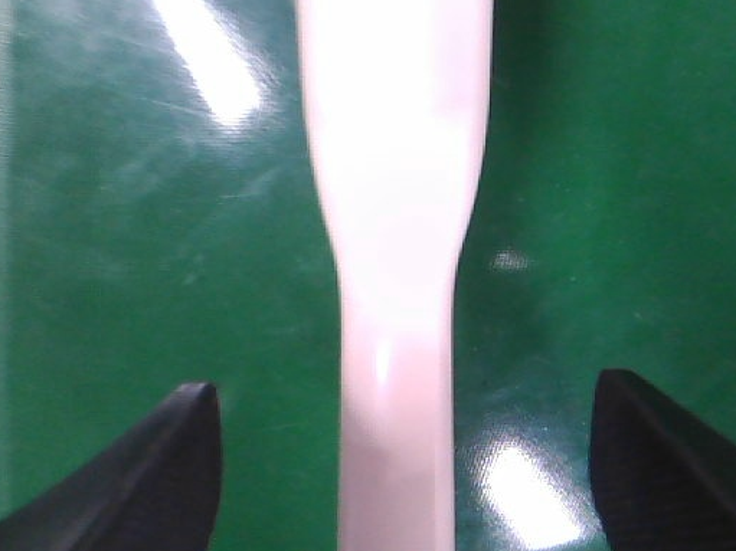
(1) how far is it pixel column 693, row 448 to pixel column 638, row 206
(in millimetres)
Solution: about 120 millimetres
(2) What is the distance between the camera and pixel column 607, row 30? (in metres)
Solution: about 0.185 metres
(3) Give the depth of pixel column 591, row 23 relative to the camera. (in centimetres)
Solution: about 18.4 centimetres
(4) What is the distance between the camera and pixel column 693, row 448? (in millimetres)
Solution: about 88 millimetres
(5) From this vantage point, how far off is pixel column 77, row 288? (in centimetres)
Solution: about 21.5 centimetres
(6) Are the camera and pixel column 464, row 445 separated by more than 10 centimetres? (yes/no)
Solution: yes
